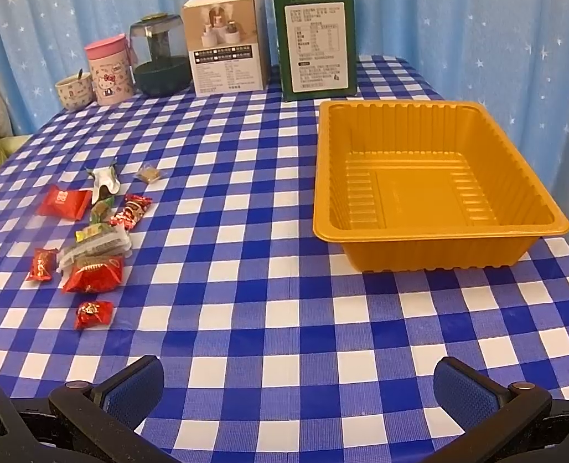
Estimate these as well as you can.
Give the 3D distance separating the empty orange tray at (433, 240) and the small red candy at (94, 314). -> Close to 289 millimetres.
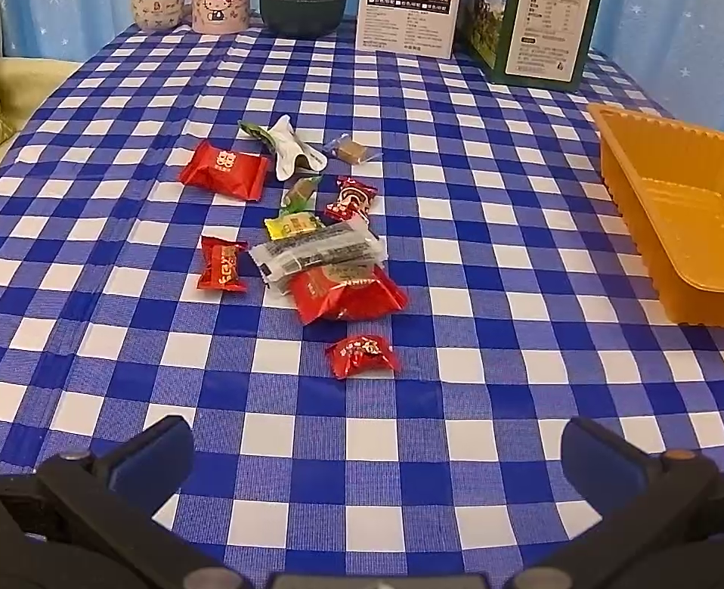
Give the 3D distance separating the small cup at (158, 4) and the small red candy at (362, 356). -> Close to 666 millimetres.
